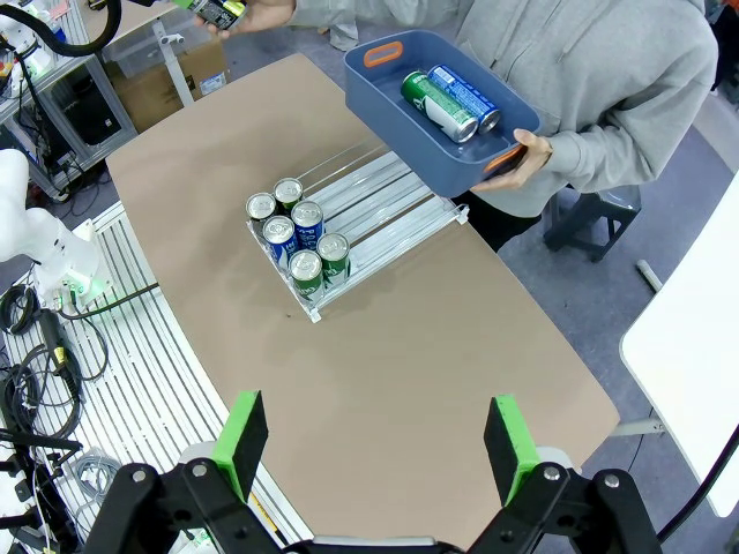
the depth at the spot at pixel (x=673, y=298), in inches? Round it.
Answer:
about 32 in
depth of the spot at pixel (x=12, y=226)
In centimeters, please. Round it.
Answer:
about 56 cm
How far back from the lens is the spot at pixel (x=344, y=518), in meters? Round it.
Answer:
about 0.64 m
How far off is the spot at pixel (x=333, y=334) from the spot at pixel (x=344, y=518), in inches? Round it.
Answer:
about 13 in
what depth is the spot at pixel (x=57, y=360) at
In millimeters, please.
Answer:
about 781 mm
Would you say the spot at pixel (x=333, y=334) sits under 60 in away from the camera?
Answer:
yes
